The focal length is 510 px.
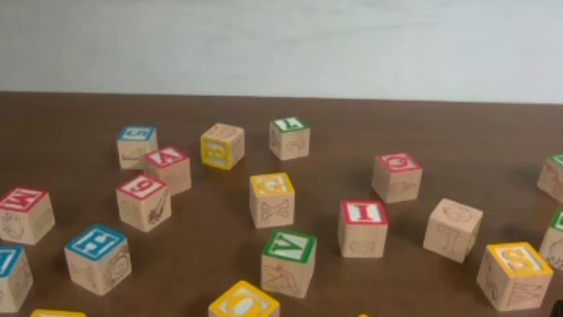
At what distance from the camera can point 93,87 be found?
2.039ft

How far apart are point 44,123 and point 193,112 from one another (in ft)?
0.542

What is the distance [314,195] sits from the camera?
1.461 ft

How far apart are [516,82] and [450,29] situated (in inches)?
4.43

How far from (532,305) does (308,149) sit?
238 mm

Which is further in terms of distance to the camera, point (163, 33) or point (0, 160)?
point (163, 33)

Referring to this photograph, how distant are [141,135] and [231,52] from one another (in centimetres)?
17.5

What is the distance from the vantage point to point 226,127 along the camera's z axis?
1.595ft

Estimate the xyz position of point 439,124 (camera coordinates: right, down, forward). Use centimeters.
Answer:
(17.6, -3.8, 57.8)

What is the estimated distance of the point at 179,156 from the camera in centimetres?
43.9

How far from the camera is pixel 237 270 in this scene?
36.0 centimetres

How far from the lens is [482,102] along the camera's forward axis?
636mm

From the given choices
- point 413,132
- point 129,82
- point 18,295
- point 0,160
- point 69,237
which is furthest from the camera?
point 129,82

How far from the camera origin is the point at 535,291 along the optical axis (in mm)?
330

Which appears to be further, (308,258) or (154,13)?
(154,13)

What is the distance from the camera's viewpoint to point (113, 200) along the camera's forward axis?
1.407ft

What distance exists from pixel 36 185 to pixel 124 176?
3.02 inches

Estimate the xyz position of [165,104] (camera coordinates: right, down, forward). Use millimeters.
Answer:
(-140, -65, 605)

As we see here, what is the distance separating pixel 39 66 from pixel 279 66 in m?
0.292

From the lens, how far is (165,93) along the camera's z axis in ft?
2.059

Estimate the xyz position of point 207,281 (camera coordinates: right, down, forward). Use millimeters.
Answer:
(-51, 85, 350)

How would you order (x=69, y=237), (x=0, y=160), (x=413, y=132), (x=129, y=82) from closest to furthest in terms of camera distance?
(x=69, y=237) → (x=0, y=160) → (x=413, y=132) → (x=129, y=82)

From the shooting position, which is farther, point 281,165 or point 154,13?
point 154,13
